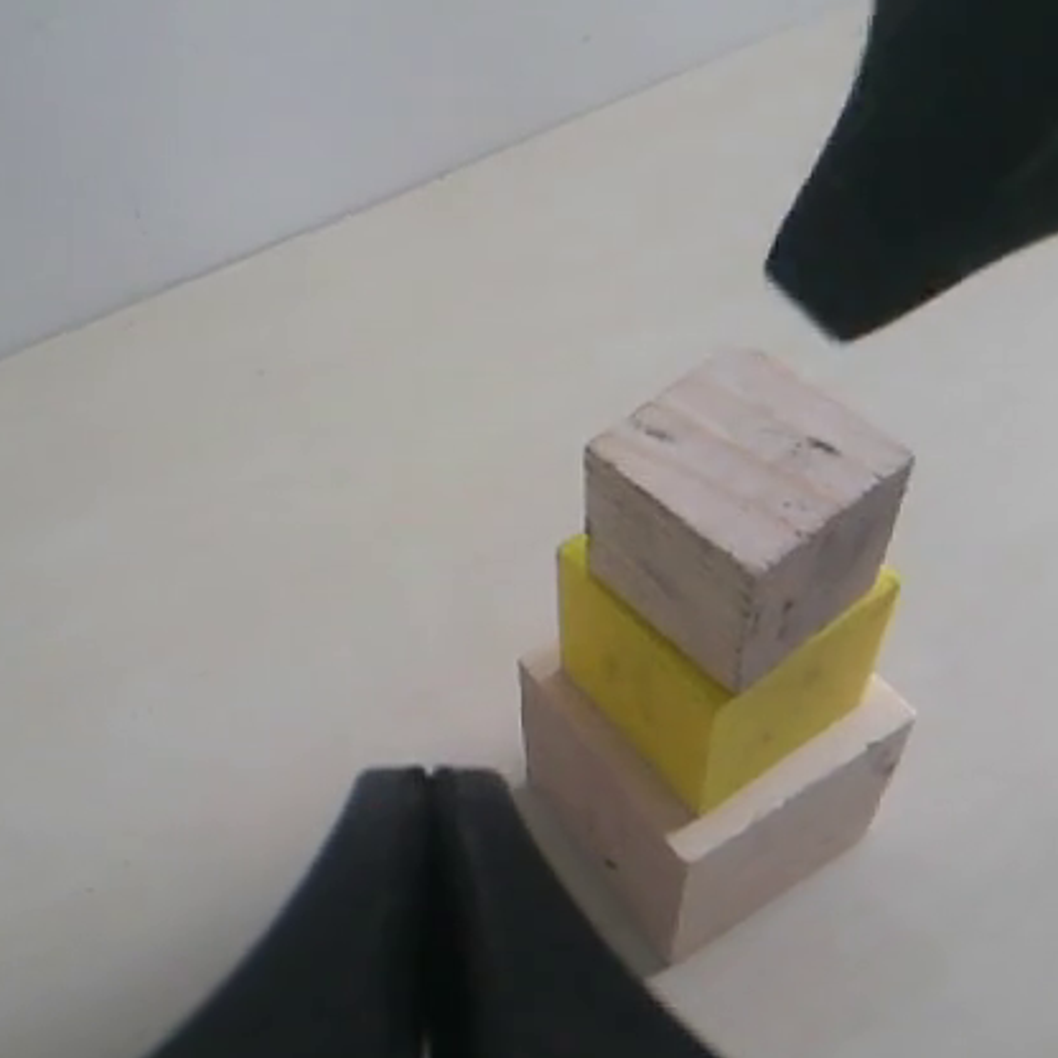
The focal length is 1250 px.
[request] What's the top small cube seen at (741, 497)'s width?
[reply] 6.8 centimeters or so.
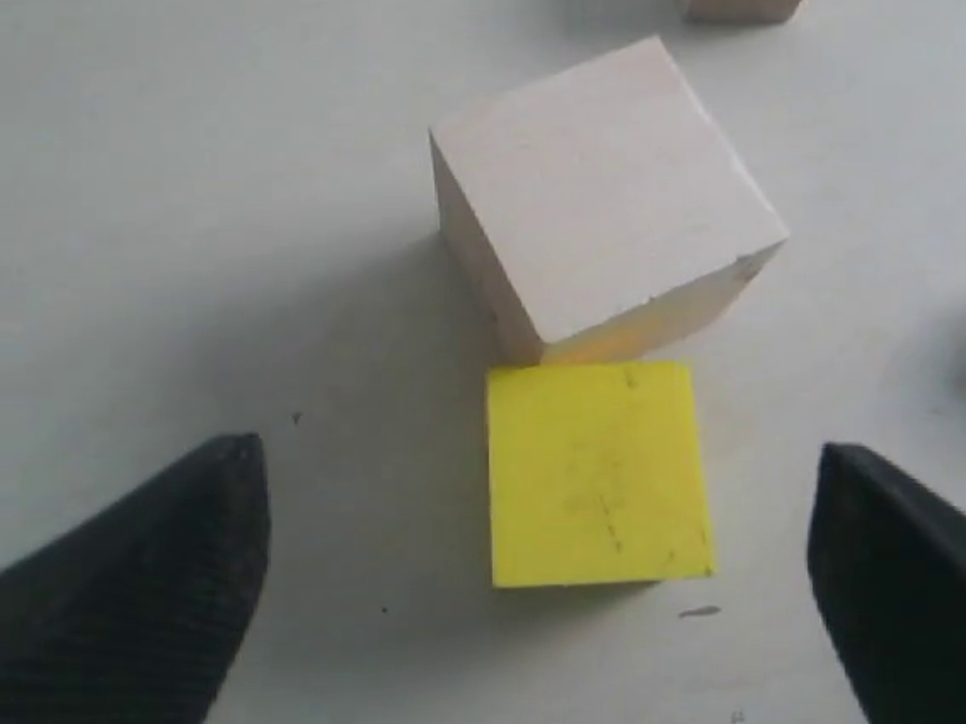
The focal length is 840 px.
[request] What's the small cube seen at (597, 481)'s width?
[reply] 5.8 centimeters or so.
